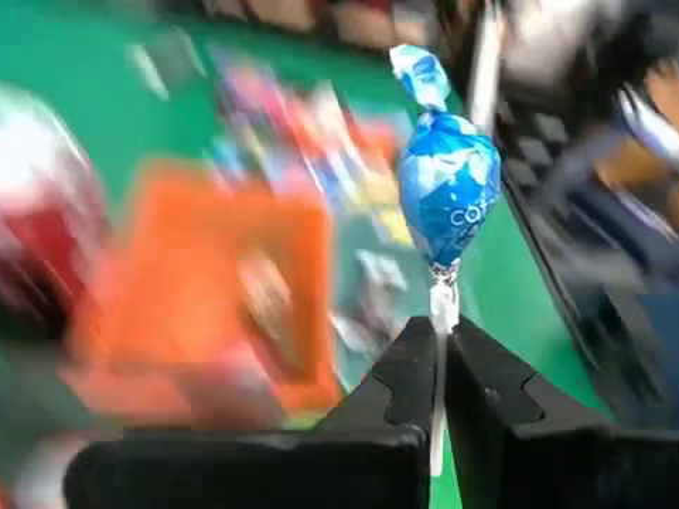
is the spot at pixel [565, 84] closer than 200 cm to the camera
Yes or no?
Yes
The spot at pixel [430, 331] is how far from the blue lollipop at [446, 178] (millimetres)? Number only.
31
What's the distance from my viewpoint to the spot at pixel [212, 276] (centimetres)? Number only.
31.6
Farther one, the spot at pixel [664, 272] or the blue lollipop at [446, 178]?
spot at pixel [664, 272]
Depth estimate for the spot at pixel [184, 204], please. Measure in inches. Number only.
12.0
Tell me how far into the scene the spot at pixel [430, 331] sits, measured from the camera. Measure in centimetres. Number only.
9.3
